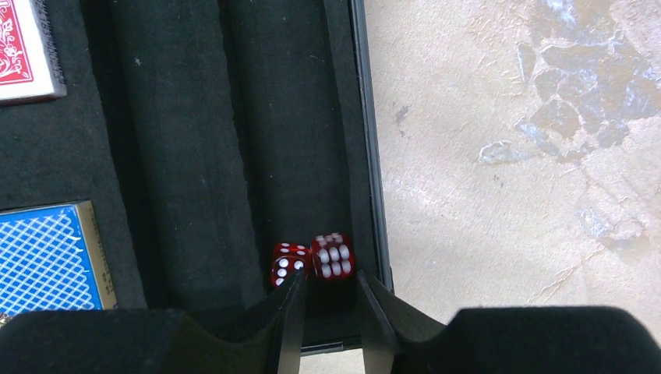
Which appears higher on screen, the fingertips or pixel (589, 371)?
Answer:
the fingertips
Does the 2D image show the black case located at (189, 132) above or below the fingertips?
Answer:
above
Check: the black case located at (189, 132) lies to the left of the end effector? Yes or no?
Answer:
yes
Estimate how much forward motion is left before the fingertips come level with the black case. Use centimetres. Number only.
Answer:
5.1
